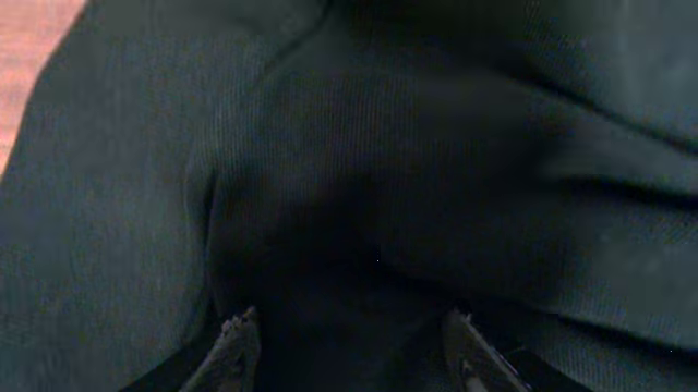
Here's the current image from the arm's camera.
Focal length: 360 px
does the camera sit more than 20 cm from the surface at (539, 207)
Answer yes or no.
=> No.
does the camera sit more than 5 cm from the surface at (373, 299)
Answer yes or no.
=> Yes.
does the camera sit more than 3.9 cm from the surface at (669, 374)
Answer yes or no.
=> Yes.
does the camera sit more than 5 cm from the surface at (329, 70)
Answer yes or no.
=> Yes.
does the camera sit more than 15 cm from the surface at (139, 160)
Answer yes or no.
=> No.
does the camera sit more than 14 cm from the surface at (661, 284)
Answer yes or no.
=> No.
